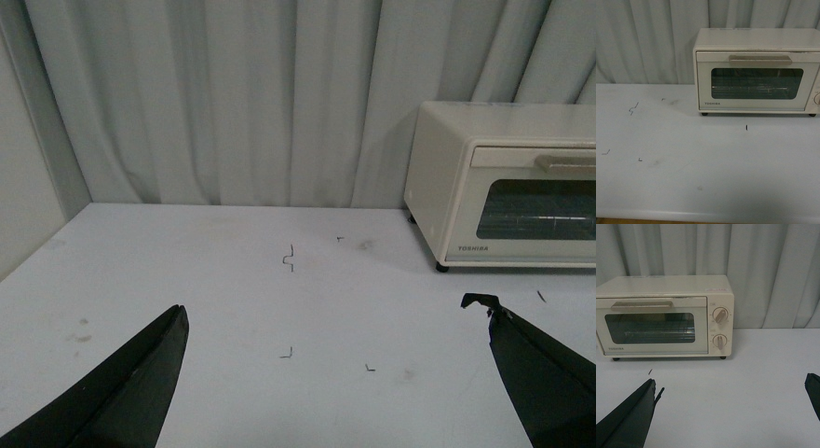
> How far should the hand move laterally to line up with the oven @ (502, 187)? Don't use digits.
twenty-four centimetres right
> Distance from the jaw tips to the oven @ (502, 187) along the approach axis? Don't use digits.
thirty-four centimetres
